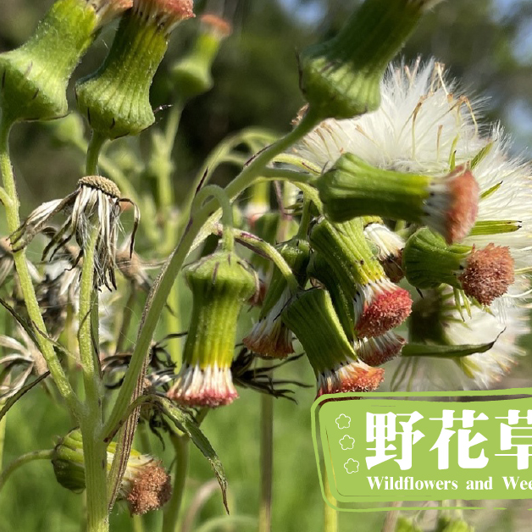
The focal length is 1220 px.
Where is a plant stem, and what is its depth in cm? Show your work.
Pixel: (174, 268)
Endpoints: (104, 430), (308, 113)
Size in the image = √((308 - 104)² + (430 - 113)²) = 377 px
Actual size ≈ 3.3 cm
Depth = focal length · actual size / size in the image = 1220 · 3.3 / 377 = 10.7 cm
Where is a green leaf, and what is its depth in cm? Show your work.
Pixel: (196, 440)
Endpoints: (161, 396), (228, 512)
Size in the image = √((228 - 161)² + (512 - 396)²) = 134 px
Actual size ≈ 1.2 cm
Depth = focal length · actual size / size in the image = 1220 · 1.2 / 134 = 10.9 cm
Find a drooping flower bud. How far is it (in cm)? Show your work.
Pixel: (401, 196)
Endpoints: (318, 184), (476, 207)
Size in the image = √((476 - 318)² + (207 - 184)²) = 160 px
Actual size ≈ 1.3 cm
Depth = focal length · actual size / size in the image = 1220 · 1.3 / 160 = 9.9 cm
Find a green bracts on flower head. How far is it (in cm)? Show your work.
Pixel: (213, 329)
Endpoints: (198, 404), (227, 252)
Size in the image = √((227 - 198)² + (404 - 252)²) = 155 px
Actual size ≈ 1.4 cm
Depth = focal length · actual size / size in the image = 1220 · 1.4 / 155 = 11.0 cm
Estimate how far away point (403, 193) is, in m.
0.10
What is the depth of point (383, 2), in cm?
10.5
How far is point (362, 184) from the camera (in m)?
0.10
